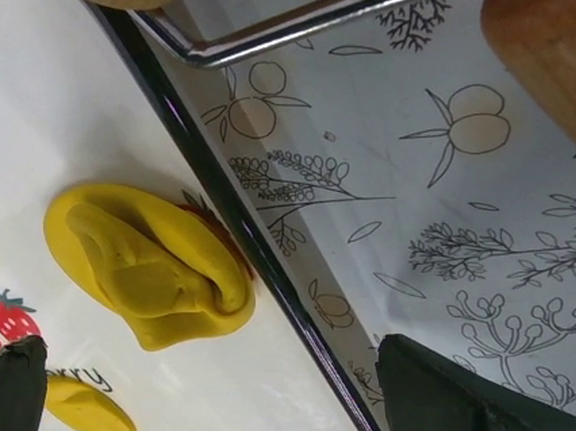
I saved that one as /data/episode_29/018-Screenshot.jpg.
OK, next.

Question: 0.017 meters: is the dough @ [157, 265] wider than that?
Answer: yes

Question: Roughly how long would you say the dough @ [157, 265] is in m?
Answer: Somewhere around 0.059 meters.

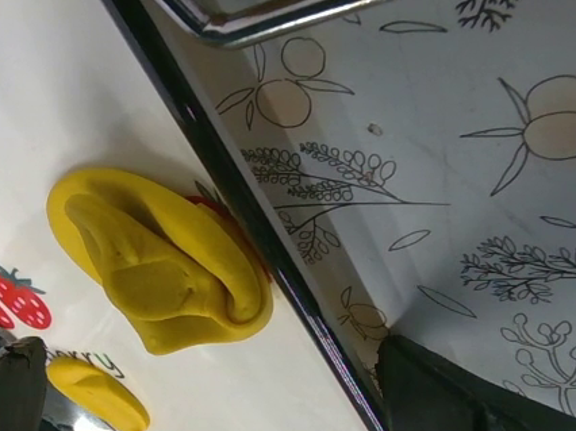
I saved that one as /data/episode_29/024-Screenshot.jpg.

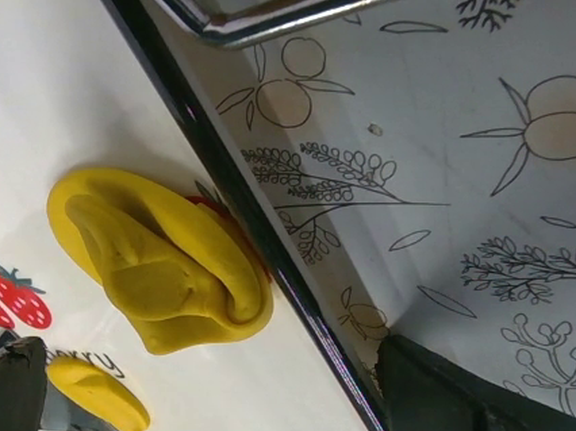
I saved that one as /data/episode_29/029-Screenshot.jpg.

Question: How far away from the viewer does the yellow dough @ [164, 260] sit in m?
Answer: That's 0.134 meters.

